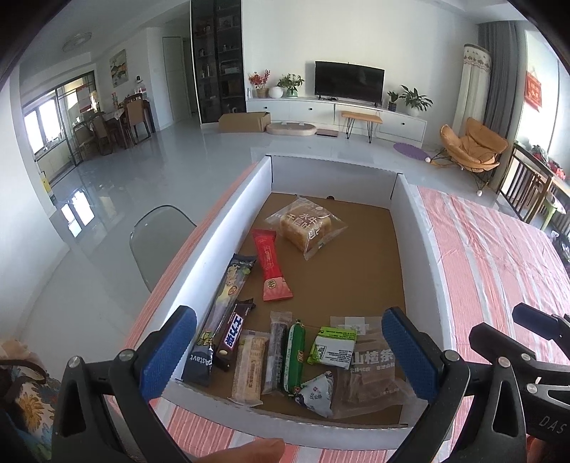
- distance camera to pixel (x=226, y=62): 216.7 centimeters
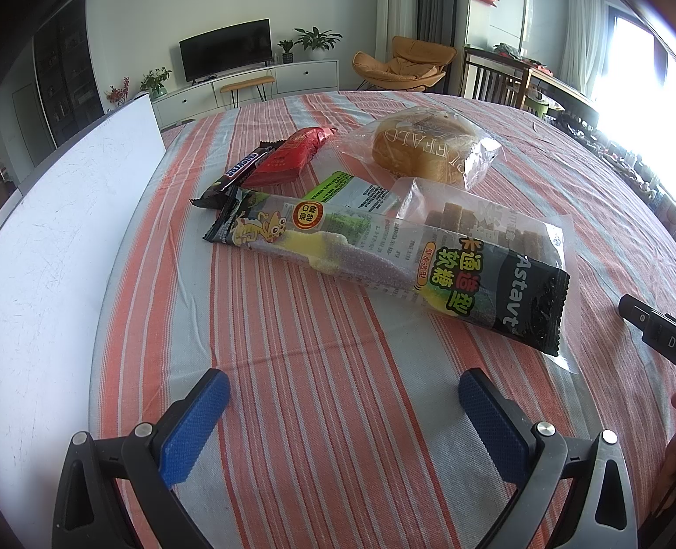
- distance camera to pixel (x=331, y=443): 9.1 centimeters
